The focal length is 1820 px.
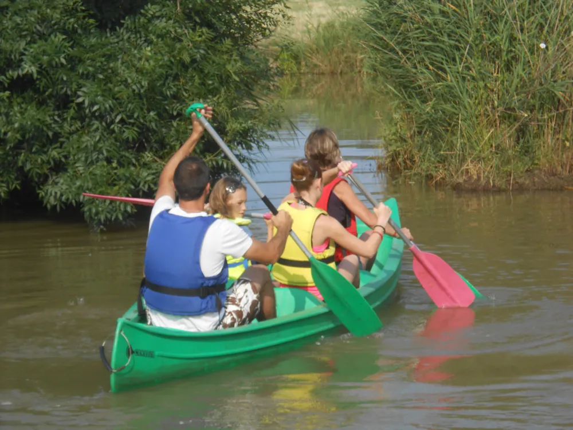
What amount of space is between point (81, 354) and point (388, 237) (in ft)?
16.2

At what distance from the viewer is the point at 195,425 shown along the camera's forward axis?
8.88 m

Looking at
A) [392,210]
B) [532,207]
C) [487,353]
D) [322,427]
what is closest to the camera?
[322,427]

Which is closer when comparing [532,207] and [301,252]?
[301,252]

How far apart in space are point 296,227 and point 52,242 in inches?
256

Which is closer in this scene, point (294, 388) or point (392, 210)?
point (294, 388)

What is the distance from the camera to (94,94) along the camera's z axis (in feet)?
55.7

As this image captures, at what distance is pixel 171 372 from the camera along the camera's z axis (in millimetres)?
10055

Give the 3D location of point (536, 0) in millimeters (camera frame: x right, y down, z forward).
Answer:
(2799, -2401, 20375)

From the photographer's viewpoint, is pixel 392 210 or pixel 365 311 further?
pixel 392 210

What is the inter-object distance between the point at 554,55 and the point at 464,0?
3.86ft

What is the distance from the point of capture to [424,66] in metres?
21.4

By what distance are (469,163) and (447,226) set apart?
294 cm

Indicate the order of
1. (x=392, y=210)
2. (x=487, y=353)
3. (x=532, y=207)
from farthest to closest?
(x=532, y=207) → (x=392, y=210) → (x=487, y=353)

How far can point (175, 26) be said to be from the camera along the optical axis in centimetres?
1772

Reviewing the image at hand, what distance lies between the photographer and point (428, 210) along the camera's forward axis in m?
19.7

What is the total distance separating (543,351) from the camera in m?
11.1

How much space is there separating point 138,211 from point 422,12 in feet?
13.6

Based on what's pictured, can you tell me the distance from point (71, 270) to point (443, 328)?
439 cm

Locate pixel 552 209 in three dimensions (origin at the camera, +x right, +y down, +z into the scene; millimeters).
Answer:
(2810, -58, 19266)

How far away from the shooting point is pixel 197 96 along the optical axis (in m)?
18.0

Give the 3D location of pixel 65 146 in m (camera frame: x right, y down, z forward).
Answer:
(-2.15, -0.67, 17.69)

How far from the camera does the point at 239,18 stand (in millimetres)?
19484
